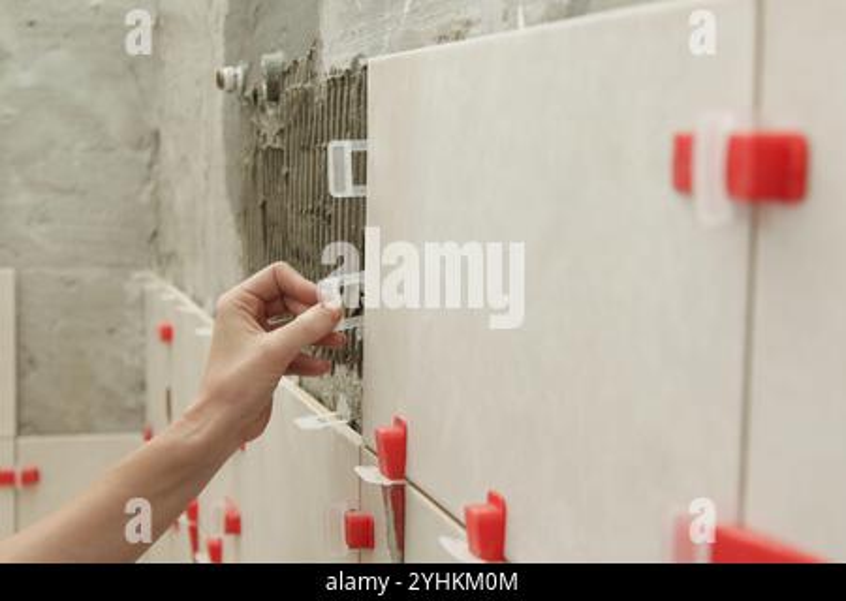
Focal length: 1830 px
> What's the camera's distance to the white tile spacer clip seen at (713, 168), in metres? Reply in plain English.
Estimated at 0.617 meters.
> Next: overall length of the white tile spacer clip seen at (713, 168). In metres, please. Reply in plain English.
About 0.038 meters.
